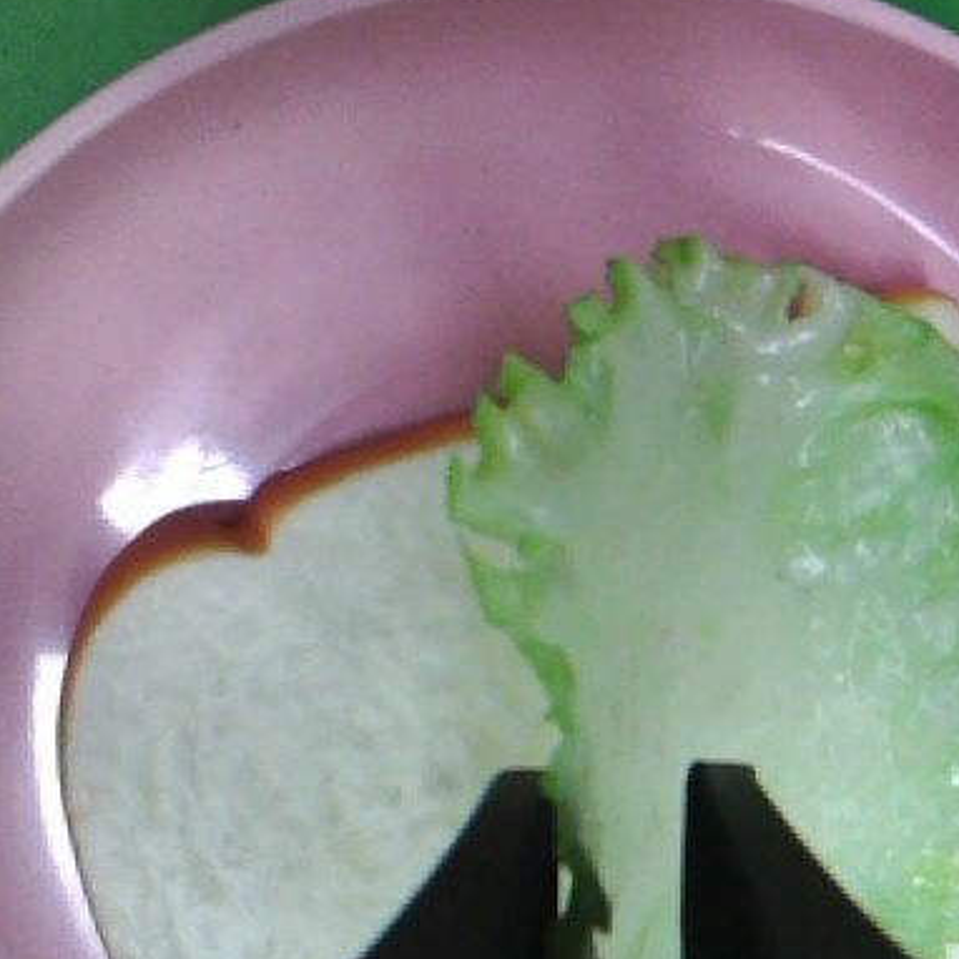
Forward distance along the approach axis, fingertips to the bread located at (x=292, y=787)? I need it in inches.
Looks like 1.4 inches.

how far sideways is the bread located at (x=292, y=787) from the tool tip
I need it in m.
Should be 0.041 meters left.

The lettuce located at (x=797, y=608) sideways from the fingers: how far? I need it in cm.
It comes to 2.2 centimeters right.

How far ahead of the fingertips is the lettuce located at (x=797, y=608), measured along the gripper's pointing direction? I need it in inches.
Approximately 1.2 inches.

